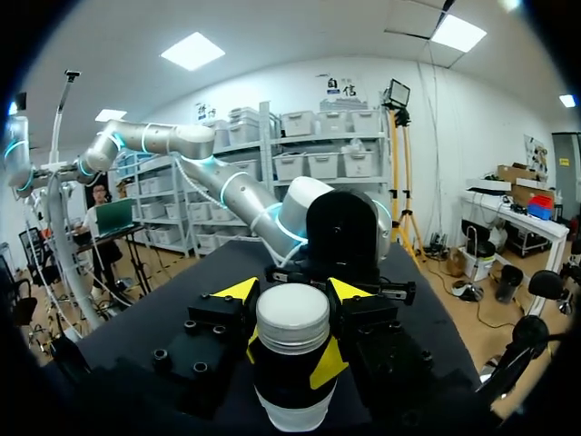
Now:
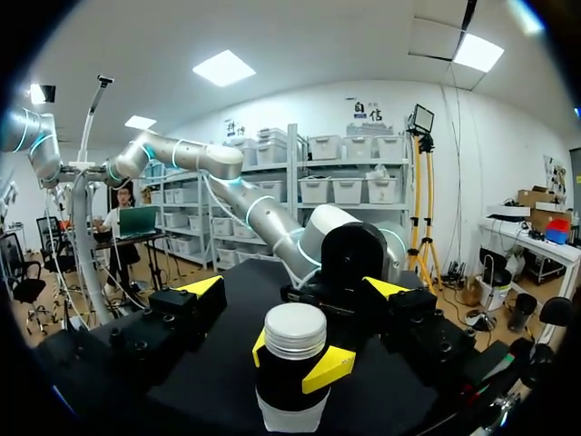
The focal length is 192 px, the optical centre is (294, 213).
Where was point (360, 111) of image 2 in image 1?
[334, 87]
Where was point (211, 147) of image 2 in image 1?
[181, 127]
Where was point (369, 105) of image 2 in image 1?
[342, 81]
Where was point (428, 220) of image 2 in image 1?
[406, 192]
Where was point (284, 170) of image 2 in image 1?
[258, 148]
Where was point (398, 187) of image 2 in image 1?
[375, 160]
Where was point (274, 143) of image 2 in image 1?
[246, 122]
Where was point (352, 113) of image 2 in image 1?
[325, 89]
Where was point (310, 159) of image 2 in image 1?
[283, 136]
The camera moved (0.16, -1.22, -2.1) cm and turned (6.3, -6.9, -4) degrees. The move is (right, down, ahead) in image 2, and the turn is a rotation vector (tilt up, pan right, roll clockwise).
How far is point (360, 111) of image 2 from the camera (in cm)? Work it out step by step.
Same point in image 1: (334, 87)
Lens distortion: too large to triangulate
Depth ≈ 205.7 cm
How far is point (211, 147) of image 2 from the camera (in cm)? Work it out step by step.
Same point in image 1: (181, 127)
Lens distortion: too large to triangulate
Depth ≈ 52.5 cm
